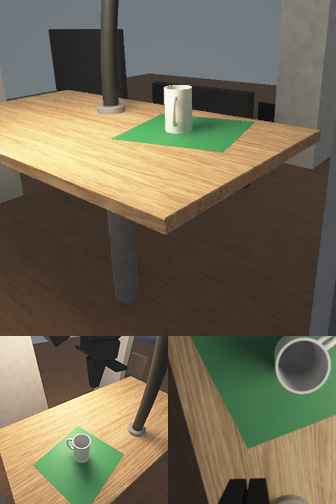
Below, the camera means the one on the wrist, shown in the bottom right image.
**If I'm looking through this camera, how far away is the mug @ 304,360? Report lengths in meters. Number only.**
0.446

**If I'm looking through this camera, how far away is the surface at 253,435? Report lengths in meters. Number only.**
0.503

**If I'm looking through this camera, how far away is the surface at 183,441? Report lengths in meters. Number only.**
1.316

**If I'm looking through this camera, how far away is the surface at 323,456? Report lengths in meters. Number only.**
0.510

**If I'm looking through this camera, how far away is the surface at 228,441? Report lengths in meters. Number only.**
0.511

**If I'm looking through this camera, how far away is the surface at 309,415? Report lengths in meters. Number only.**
0.483

